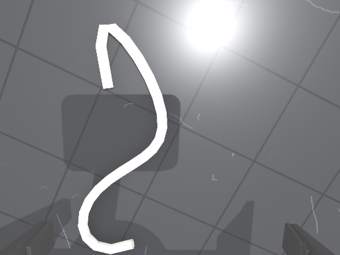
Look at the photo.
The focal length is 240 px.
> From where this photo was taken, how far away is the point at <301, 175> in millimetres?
141 millimetres
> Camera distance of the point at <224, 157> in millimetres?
138 millimetres
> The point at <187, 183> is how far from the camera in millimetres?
142 millimetres
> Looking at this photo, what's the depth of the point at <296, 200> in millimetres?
144 millimetres
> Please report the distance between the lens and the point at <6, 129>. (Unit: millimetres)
135 millimetres
